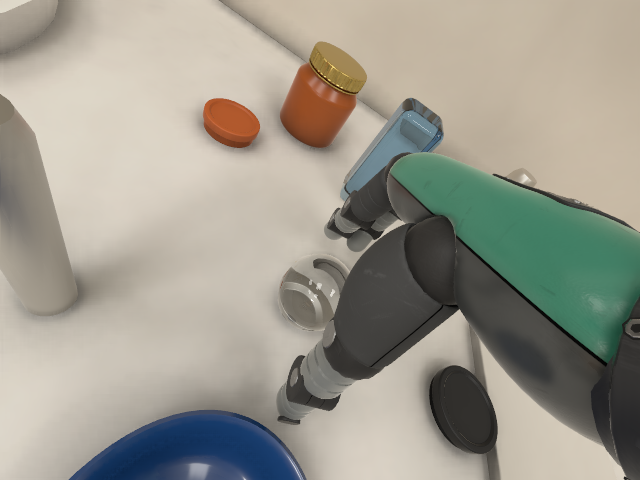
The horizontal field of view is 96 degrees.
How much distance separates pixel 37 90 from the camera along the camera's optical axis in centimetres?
24.0

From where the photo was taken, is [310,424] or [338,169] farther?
[338,169]

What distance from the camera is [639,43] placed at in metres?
0.421

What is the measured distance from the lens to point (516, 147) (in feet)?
1.830

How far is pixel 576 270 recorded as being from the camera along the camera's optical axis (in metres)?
0.060

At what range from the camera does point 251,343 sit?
210 millimetres

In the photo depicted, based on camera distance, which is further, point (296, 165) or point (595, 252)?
point (296, 165)

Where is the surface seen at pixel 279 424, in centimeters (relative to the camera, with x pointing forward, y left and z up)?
(19.0, 2.7, -12.1)

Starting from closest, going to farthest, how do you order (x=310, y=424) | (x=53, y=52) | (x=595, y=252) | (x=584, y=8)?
(x=595, y=252) < (x=310, y=424) < (x=53, y=52) < (x=584, y=8)

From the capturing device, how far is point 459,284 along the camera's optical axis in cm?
8.3

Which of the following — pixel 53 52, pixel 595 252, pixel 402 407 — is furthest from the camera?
pixel 53 52

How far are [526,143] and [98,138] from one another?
66.2 cm

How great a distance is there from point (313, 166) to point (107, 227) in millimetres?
234

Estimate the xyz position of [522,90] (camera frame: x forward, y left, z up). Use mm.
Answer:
(493, -346, 255)

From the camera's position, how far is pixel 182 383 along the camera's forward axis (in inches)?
6.98

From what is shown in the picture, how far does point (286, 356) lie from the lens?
0.713 feet

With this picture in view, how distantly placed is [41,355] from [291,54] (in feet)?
1.840

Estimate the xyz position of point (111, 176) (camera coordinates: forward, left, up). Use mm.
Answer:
(230, 166, 50)

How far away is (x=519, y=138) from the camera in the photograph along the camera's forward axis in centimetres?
54.6

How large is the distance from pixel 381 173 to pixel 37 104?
281 mm

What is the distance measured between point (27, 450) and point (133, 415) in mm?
42

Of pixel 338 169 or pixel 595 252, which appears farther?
pixel 338 169

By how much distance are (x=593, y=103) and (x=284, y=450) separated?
2.203ft
